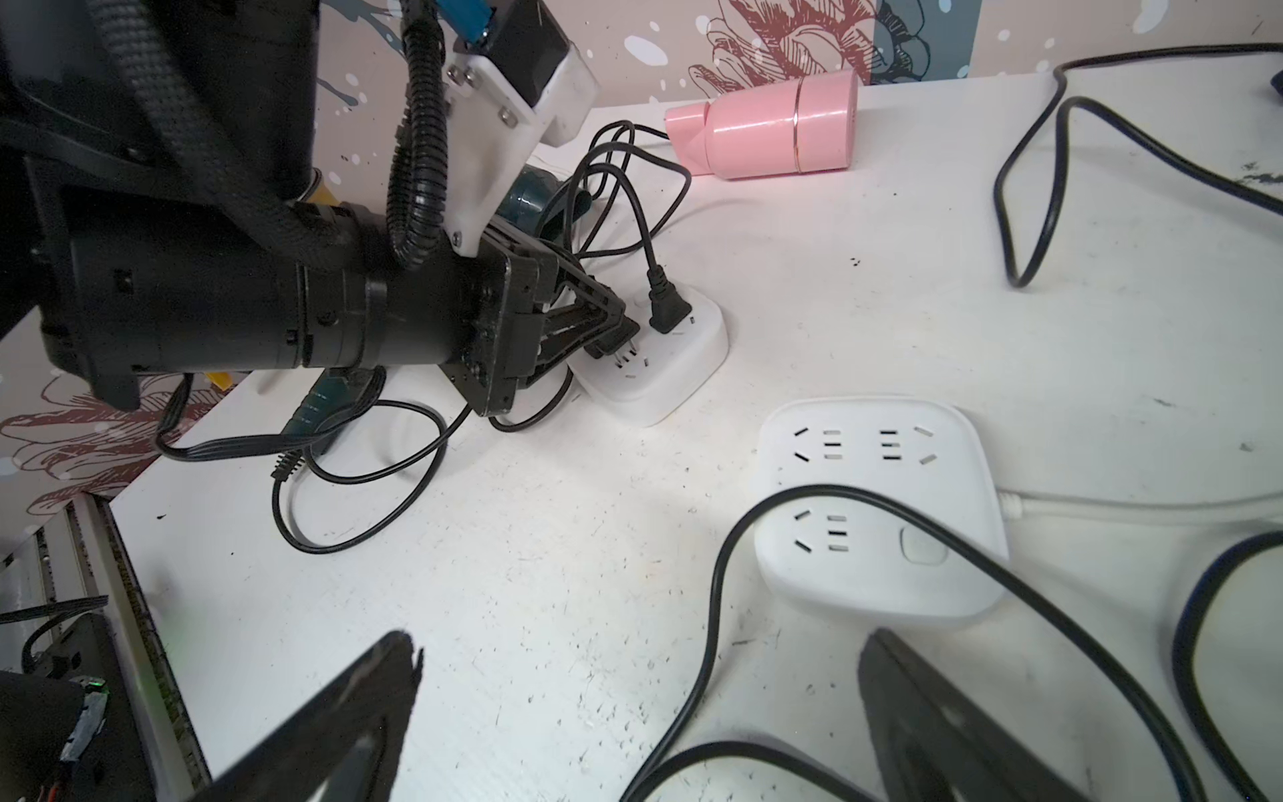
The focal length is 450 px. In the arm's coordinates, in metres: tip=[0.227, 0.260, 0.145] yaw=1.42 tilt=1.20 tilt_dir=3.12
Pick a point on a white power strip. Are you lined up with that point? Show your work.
White power strip: at (639, 382)
Where the gripper would land if lowered straight down: (740, 735)
Gap right in the image ≈ -0.035 m
Gap up in the image ≈ 0.168 m
Image right, in the arm's axes = (cos(yaw), sin(yaw)) = (cos(1.42), sin(1.42)) = (0.150, 0.989)
Image up, in the arm's axes = (-sin(yaw), cos(yaw)) = (-0.989, 0.150)
Move = gap right × image right + gap up × image up = -0.035 × (0.150, 0.989) + 0.168 × (-0.989, 0.150) = (-0.171, -0.009) m
Target = tip + move = (0.227, 0.260) + (-0.171, -0.009) = (0.056, 0.251) m
Distance to move = √((-0.171)² + (-0.009)²) = 0.171 m
Lined up (within 0.02 m)? 0.171 ≥ 0.02, so no
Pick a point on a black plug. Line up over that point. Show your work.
Black plug: at (670, 307)
Where the gripper would land if lowered straight down: (740, 735)
Gap right in the image ≈ -0.009 m
Gap up in the image ≈ 0.211 m
Image right, in the arm's axes = (cos(yaw), sin(yaw)) = (cos(1.42), sin(1.42)) = (0.150, 0.989)
Image up, in the arm's axes = (-sin(yaw), cos(yaw)) = (-0.989, 0.150)
Move = gap right × image right + gap up × image up = -0.009 × (0.150, 0.989) + 0.211 × (-0.989, 0.150) = (-0.210, 0.023) m
Target = tip + move = (0.227, 0.260) + (-0.210, 0.023) = (0.017, 0.283) m
Distance to move = √((-0.210)² + 0.023²) = 0.211 m
Lined up before moving (within 0.02 m)? 0.211 ≥ 0.02, so no
